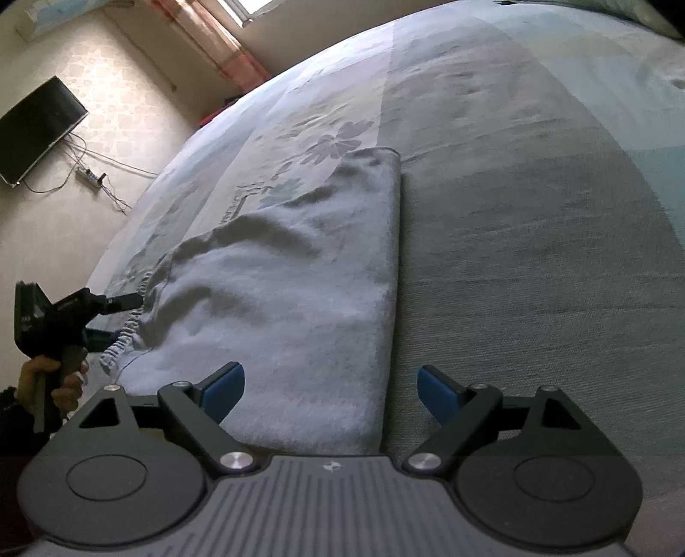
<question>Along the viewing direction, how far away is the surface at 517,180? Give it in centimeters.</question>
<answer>Maybe 19.7 cm.</answer>
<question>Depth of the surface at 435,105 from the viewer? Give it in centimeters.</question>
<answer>31.8 cm from the camera.</answer>
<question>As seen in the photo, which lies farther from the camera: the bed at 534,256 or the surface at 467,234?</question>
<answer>The more distant is the surface at 467,234.</answer>
